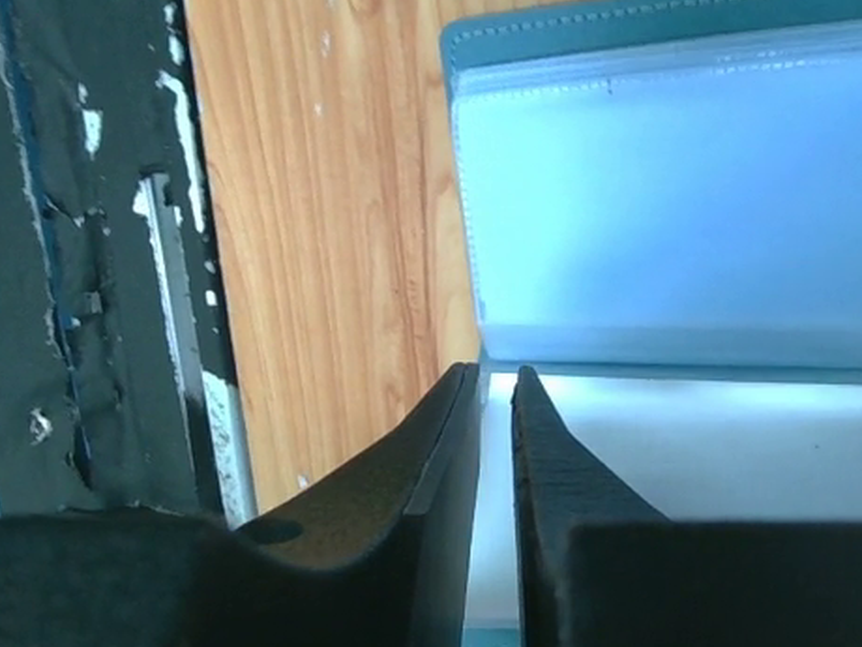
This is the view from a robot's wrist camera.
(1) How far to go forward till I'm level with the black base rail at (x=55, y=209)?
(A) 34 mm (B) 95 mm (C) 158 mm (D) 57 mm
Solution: (B) 95 mm
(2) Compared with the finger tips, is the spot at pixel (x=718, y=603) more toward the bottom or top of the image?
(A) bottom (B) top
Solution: (A) bottom
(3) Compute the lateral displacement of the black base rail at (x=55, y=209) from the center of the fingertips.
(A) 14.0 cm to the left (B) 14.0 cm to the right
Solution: (A) 14.0 cm to the left
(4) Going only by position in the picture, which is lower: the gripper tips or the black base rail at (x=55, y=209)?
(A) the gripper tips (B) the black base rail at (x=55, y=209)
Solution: (A) the gripper tips
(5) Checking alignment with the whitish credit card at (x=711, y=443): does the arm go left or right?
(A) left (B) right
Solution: (B) right
